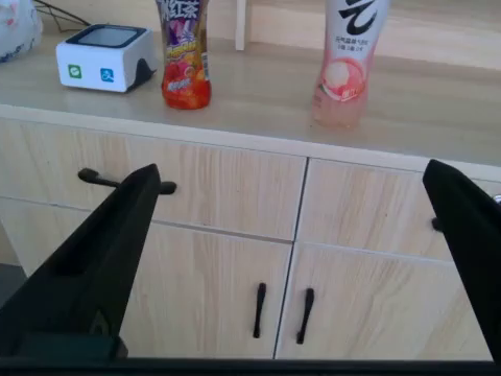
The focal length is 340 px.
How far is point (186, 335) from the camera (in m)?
0.58
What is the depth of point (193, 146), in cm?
39.7
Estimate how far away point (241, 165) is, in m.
0.40
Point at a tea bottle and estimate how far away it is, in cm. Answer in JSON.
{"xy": [184, 54], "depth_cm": 39.7}
